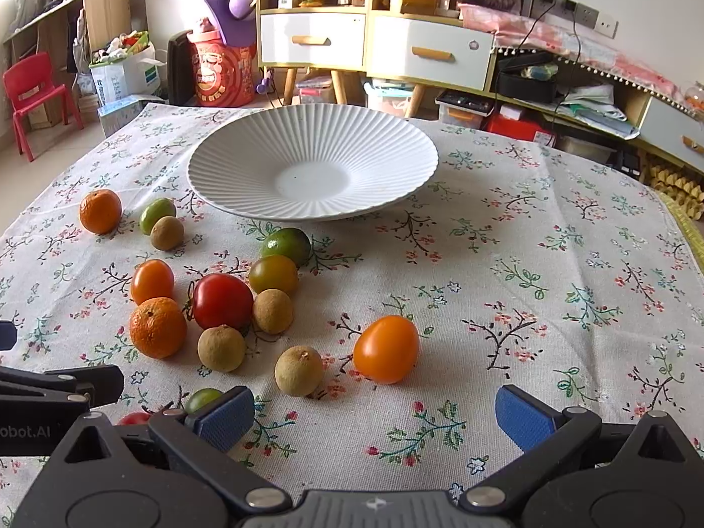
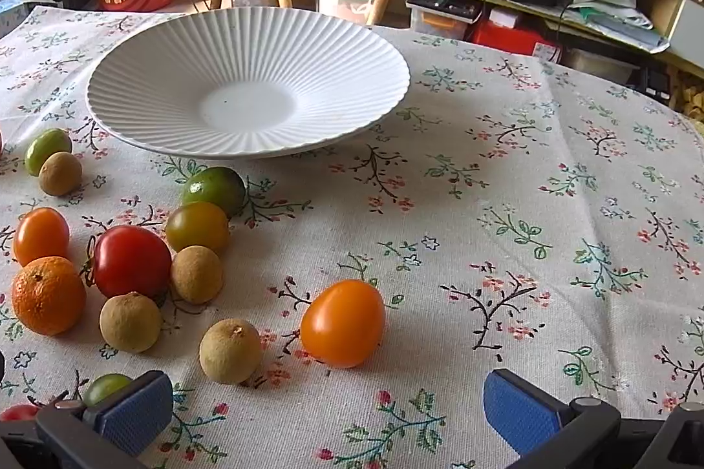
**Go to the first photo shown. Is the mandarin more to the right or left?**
left

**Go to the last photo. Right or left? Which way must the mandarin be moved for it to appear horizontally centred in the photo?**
right

